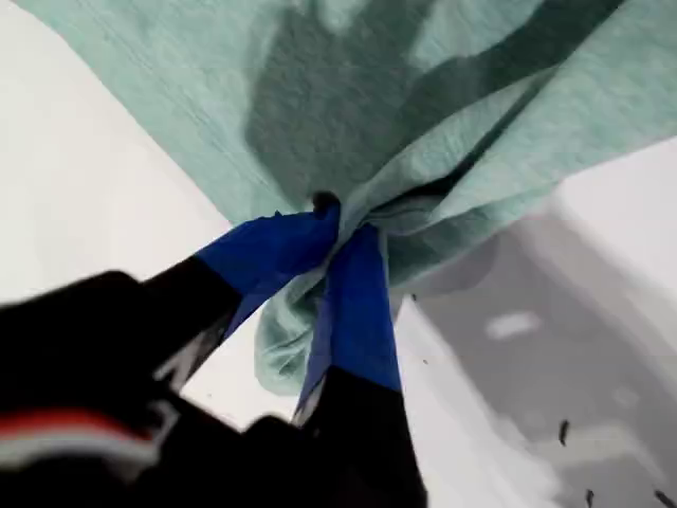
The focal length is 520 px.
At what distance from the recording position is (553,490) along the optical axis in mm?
191

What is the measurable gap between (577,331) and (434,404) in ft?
0.213

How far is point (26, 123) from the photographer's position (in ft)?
0.706

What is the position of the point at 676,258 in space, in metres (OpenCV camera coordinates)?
(0.082, 0.001, 0.126)

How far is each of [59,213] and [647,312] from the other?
0.234 metres

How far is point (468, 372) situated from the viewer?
17.9 centimetres

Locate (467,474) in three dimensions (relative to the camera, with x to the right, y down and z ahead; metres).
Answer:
(0.052, 0.088, 0.208)

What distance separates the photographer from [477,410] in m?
0.186

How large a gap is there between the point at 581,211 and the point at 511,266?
0.025m

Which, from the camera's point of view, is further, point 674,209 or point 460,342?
point 460,342

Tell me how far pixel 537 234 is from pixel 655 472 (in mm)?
91

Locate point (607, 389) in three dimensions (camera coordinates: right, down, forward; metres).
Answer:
(0.081, 0.041, 0.156)

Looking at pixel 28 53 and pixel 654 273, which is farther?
pixel 28 53

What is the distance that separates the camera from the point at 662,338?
138 millimetres

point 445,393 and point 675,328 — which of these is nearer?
point 675,328

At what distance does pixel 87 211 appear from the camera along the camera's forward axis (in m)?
0.230

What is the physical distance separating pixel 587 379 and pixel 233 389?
0.167 metres

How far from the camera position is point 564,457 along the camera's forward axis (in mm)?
180

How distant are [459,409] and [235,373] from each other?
0.367 ft

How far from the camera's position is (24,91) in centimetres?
20.6

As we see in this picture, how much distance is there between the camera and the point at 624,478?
172 millimetres
